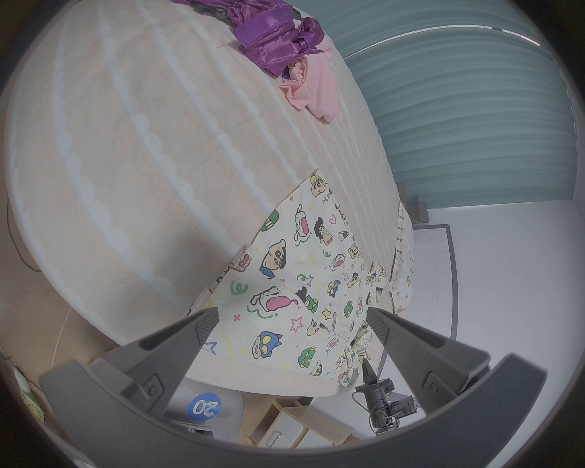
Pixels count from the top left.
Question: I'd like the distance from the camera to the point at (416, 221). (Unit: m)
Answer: 1.332 meters

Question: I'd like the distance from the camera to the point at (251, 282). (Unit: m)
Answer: 0.169 meters

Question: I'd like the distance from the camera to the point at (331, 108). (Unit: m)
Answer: 0.298 meters

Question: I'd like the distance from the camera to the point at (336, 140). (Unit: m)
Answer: 0.387 meters

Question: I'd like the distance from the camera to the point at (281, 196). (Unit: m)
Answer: 0.231 meters

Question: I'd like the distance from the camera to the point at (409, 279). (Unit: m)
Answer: 0.766 meters

